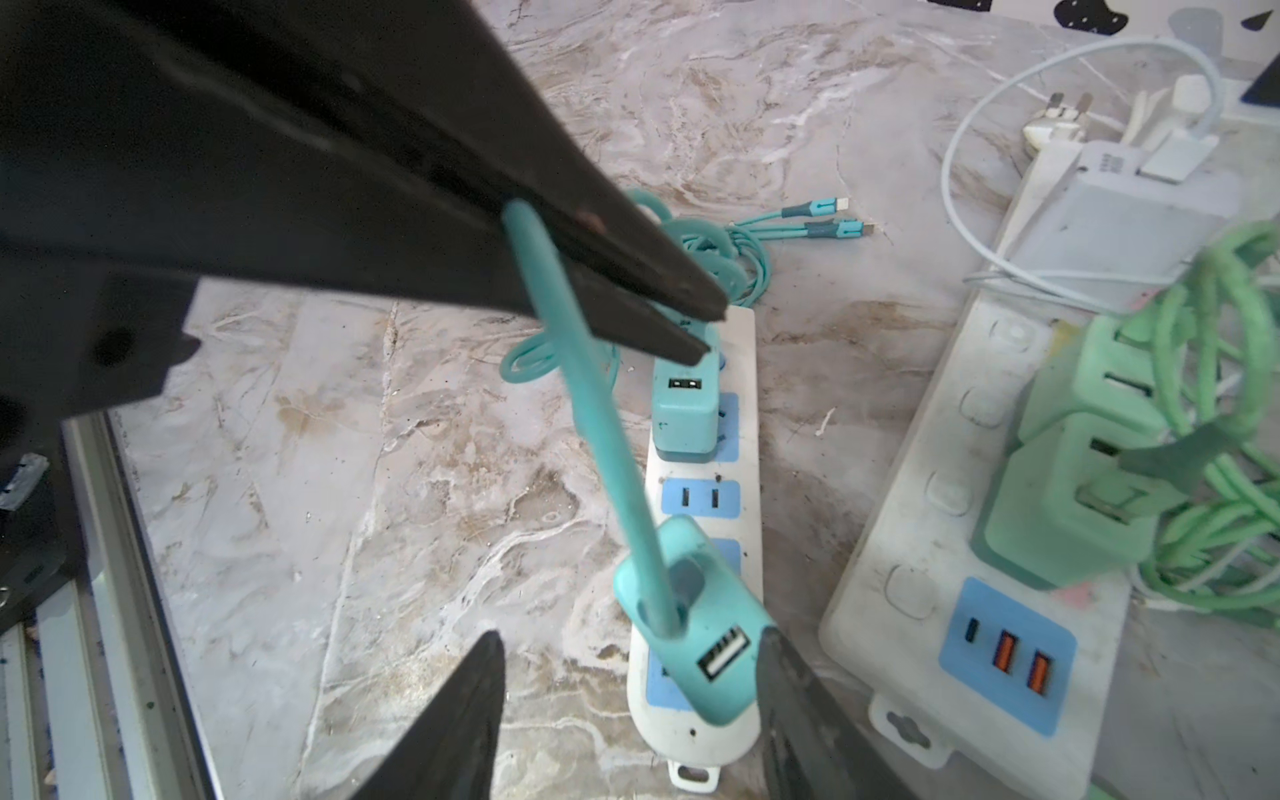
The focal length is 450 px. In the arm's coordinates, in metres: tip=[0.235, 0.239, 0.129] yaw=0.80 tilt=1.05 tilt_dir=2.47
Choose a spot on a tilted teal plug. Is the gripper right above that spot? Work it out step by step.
Tilted teal plug: at (727, 622)
Spot straight below the gripper: (669, 679)
Offset right in the image: about 0.020 m
Offset up in the image: about 0.007 m
Image right, in the arm's axes = (cos(yaw), sin(yaw)) = (cos(0.80), sin(0.80)) = (0.697, 0.717)
Image up, in the arm's axes = (-sin(yaw), cos(yaw)) = (-0.717, 0.697)
Move = offset right * image right + offset up * image up = 0.020 * (0.697, 0.717) + 0.007 * (-0.717, 0.697) = (0.009, 0.019) m
New position = tip + move = (0.235, 0.239) + (0.009, 0.019) = (0.244, 0.258) m
Distance to move = sqrt(0.009^2 + 0.019^2) = 0.021 m
Lined up (within 0.02 m)? 0.021 >= 0.02, so no
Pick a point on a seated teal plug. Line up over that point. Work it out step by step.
Seated teal plug: at (685, 416)
Spot straight below the gripper: (669, 679)
Offset right in the image: about 0.012 m
Offset up in the image: about 0.078 m
Image right, in the arm's axes = (cos(yaw), sin(yaw)) = (cos(0.80), sin(0.80)) = (0.697, 0.717)
Image up, in the arm's axes = (-sin(yaw), cos(yaw)) = (-0.717, 0.697)
Move = offset right * image right + offset up * image up = 0.012 * (0.697, 0.717) + 0.078 * (-0.717, 0.697) = (-0.048, 0.063) m
New position = tip + move = (0.235, 0.239) + (-0.048, 0.063) = (0.187, 0.302) m
Distance to move = sqrt((-0.048)^2 + 0.063^2) = 0.079 m
Lined up to begin with (within 0.02 m)? 0.079 >= 0.02, so no
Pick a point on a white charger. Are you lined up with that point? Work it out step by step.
White charger: at (1115, 221)
Spot straight below the gripper: (669, 679)
Offset right in the image: about 0.186 m
Offset up in the image: about 0.144 m
Image right, in the arm's axes = (cos(yaw), sin(yaw)) = (cos(0.80), sin(0.80)) = (0.697, 0.717)
Image up, in the arm's axes = (-sin(yaw), cos(yaw)) = (-0.717, 0.697)
Move = offset right * image right + offset up * image up = 0.186 * (0.697, 0.717) + 0.144 * (-0.717, 0.697) = (0.026, 0.234) m
New position = tip + move = (0.235, 0.239) + (0.026, 0.234) = (0.261, 0.473) m
Distance to move = sqrt(0.026^2 + 0.234^2) = 0.235 m
Lined up (within 0.02 m)? 0.235 >= 0.02, so no
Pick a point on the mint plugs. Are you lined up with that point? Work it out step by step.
Mint plugs: at (1066, 513)
Spot straight below the gripper: (669, 679)
Offset right in the image: about 0.119 m
Offset up in the image: about 0.036 m
Image right, in the arm's axes = (cos(yaw), sin(yaw)) = (cos(0.80), sin(0.80)) = (0.697, 0.717)
Image up, in the arm's axes = (-sin(yaw), cos(yaw)) = (-0.717, 0.697)
Move = offset right * image right + offset up * image up = 0.119 * (0.697, 0.717) + 0.036 * (-0.717, 0.697) = (0.057, 0.110) m
New position = tip + move = (0.235, 0.239) + (0.057, 0.110) = (0.292, 0.349) m
Distance to move = sqrt(0.057^2 + 0.110^2) = 0.124 m
Lined up (within 0.02 m)? 0.124 >= 0.02, so no
